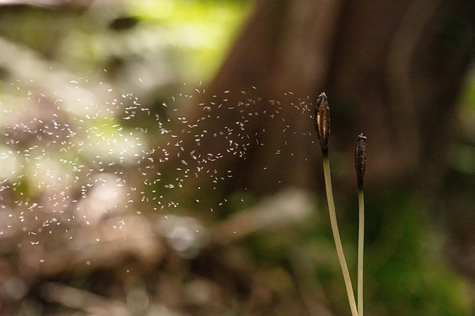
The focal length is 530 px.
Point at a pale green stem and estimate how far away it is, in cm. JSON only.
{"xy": [360, 253], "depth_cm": 21.0}
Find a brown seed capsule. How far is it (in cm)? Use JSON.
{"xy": [322, 121], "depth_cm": 19.0}
